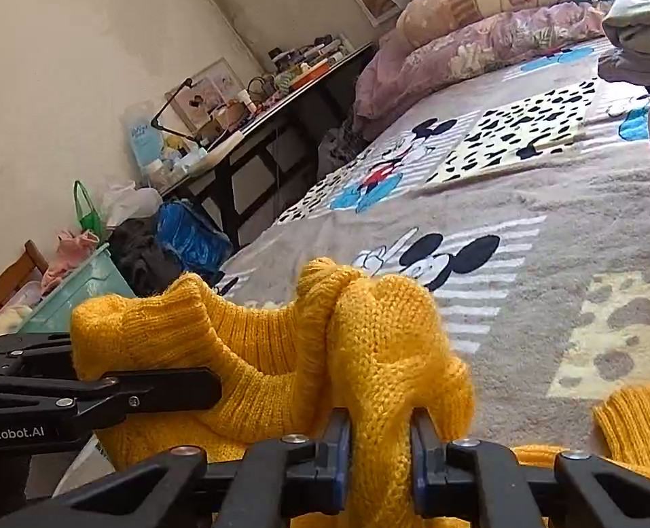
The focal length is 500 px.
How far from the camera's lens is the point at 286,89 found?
1861 millimetres

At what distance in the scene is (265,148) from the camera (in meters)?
2.35

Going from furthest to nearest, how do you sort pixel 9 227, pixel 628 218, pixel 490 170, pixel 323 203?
pixel 9 227 > pixel 323 203 > pixel 490 170 > pixel 628 218

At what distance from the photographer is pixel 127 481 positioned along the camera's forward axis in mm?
77

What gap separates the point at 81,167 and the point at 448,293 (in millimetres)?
1731

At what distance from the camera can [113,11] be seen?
1911 millimetres

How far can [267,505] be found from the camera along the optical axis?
0.230 ft

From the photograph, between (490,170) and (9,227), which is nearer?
(490,170)

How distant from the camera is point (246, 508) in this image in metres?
0.07

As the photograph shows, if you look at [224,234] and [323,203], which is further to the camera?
[224,234]

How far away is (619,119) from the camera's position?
58.0 centimetres

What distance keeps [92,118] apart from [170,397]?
6.519 ft

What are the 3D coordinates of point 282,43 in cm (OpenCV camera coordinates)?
(-21.7, -103.1, 220.7)

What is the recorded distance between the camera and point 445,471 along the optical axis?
0.09 metres

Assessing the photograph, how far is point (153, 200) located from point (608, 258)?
153.2 cm

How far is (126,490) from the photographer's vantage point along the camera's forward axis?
0.249 ft

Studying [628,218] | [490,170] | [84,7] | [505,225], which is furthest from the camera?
[84,7]

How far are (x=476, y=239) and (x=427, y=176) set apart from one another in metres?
0.30

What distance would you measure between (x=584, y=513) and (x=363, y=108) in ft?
5.27

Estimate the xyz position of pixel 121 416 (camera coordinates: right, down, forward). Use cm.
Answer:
(-7.6, 5.4, 16.9)

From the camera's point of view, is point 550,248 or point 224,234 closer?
point 550,248

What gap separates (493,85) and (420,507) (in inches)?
45.86

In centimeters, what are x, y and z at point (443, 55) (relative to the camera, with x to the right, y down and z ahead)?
(31.3, -58.0, 128.7)
